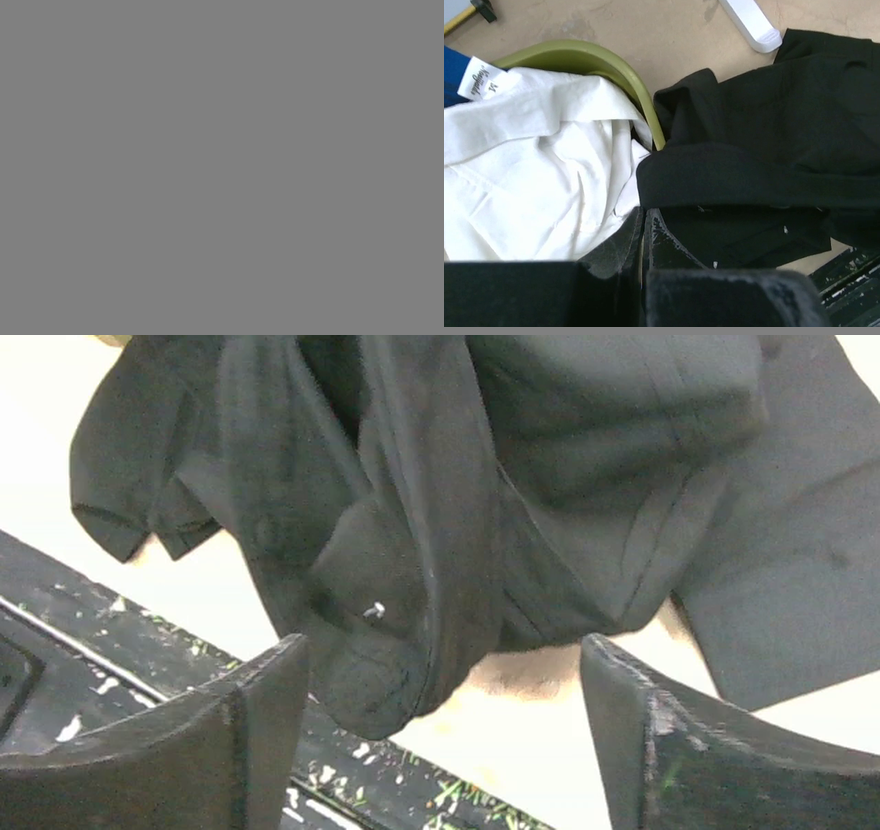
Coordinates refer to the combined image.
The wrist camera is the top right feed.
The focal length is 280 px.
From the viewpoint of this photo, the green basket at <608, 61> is 8.6 in away.
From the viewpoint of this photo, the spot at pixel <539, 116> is 8.9 in away.
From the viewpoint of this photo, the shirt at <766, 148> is 10.8 in away.
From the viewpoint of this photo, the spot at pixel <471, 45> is 15.6 in away.
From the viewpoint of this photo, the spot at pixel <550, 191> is 9.0 in away.
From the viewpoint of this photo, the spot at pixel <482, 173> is 8.6 in away.
